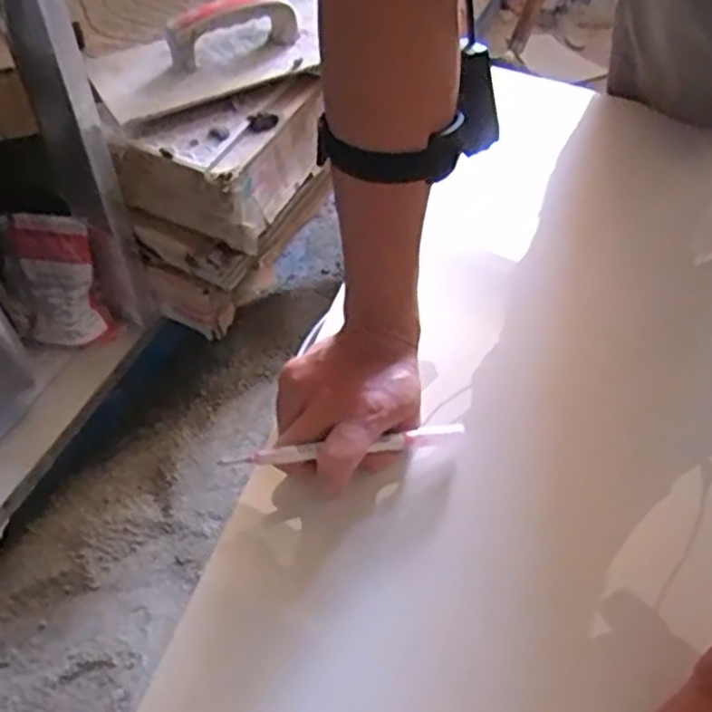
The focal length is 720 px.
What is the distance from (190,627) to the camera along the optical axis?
43.2cm

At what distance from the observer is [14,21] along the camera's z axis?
0.748m

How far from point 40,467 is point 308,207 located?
1.610ft

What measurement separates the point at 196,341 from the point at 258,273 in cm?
25.4

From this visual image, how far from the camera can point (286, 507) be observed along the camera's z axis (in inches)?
18.75

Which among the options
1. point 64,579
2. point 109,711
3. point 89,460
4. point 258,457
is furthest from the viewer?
point 89,460

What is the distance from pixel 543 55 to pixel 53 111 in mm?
1553

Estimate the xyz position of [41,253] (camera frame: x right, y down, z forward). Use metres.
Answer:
(-0.390, -0.127, 0.887)

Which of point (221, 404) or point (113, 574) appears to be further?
point (221, 404)

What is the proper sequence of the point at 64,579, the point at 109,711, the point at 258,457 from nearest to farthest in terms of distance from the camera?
the point at 258,457 < the point at 109,711 < the point at 64,579

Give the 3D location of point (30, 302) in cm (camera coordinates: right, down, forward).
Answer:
(-43.7, -7.2, 96.2)

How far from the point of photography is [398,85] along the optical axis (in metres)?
0.399

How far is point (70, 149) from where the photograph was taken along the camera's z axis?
0.902 m

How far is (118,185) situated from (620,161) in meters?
0.574

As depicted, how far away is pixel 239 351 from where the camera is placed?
3.632ft

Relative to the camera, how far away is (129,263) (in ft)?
3.067

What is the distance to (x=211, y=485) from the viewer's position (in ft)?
3.058

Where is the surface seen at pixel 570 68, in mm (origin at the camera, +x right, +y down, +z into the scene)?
(595, -799, 1991)

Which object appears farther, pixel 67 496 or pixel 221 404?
pixel 221 404

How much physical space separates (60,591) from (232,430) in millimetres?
289

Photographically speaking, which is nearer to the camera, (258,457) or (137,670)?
(258,457)

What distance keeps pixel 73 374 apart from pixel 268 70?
1.513 feet

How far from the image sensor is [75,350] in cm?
94.3
